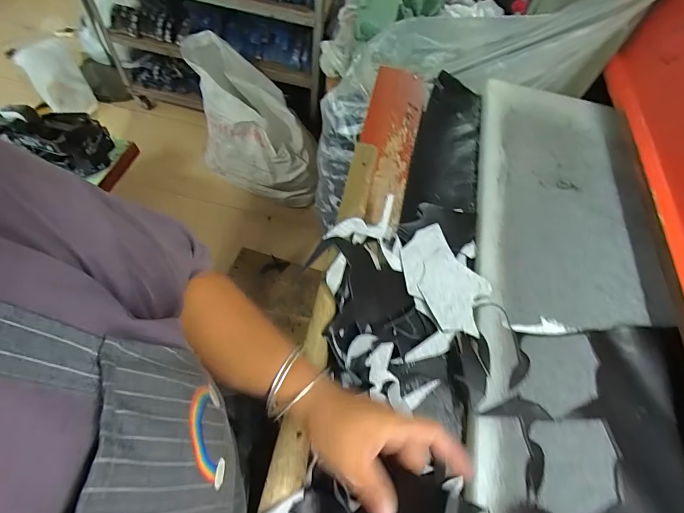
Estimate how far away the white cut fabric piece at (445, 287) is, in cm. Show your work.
Edge pixels: (402, 247), (479, 336)
Real size ≈ 17.9 cm
Size in the image = sqrt((479 - 402)^2 + (336 - 247)^2) = 118 px
Focal length ≈ 360 px
Distance from the camera = focal length * real size / size in the image = 360 * 17.9 / 118 = 54.6 cm
